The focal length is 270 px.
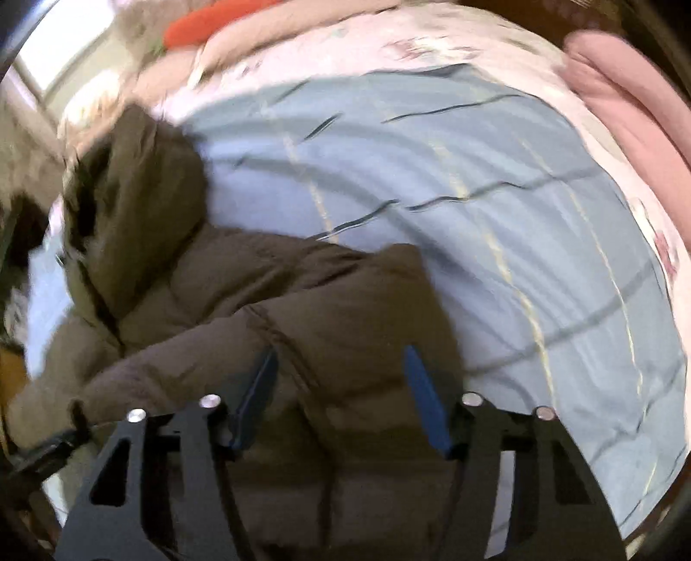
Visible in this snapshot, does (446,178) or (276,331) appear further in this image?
(446,178)

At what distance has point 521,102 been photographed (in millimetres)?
266

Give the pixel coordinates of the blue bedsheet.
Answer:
(497, 241)

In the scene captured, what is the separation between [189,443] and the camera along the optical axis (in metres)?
0.052

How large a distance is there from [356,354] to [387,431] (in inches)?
2.10

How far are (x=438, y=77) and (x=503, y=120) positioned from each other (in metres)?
0.131

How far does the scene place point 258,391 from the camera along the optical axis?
84mm

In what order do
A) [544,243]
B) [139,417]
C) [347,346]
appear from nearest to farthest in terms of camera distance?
[139,417]
[347,346]
[544,243]

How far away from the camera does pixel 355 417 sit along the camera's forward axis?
146 millimetres

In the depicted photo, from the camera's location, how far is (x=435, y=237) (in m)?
0.213

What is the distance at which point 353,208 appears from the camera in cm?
23.3

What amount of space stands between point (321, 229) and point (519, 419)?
0.204 meters

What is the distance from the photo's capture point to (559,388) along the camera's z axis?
0.154 metres

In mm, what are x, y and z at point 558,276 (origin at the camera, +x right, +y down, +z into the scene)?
(198, -5, 184)

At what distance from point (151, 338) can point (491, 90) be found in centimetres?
54.5

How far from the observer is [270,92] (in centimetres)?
34.5

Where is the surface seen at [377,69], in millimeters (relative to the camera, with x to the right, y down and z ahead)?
(56, -351, 329)

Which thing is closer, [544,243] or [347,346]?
[347,346]

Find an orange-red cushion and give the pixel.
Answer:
(203,23)

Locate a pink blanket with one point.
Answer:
(626, 112)
